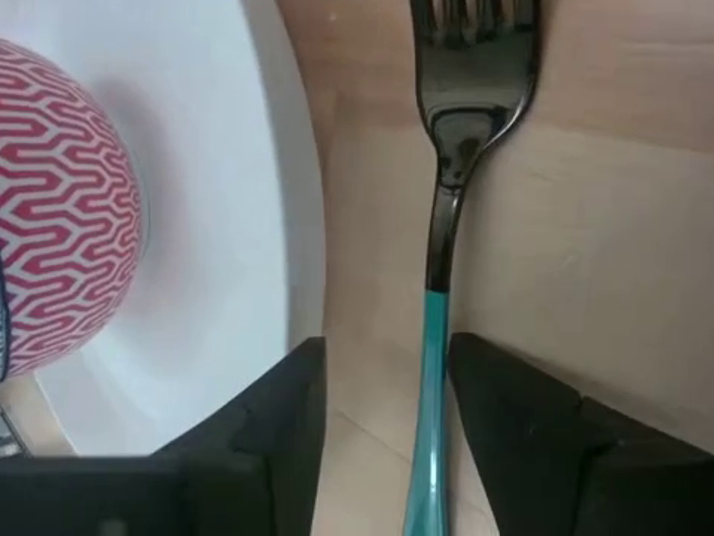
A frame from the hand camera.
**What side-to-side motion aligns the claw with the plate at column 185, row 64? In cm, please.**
left 5.6

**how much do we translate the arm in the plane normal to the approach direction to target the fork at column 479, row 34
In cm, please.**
right 1.1, up 6.4

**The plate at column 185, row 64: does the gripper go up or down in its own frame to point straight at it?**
up

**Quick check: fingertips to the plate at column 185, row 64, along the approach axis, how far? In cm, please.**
4.9

